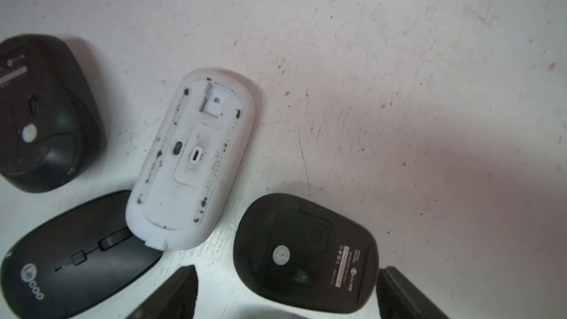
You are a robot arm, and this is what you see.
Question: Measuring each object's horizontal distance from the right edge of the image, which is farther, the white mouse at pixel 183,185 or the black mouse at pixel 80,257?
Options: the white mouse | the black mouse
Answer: the black mouse

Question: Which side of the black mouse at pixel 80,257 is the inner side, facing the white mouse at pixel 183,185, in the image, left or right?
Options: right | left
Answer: right

